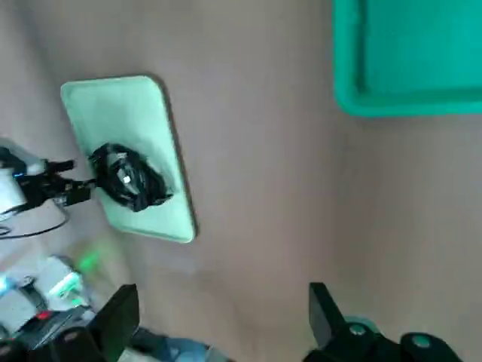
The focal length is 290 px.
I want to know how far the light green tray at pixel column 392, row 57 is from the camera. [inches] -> 14.6
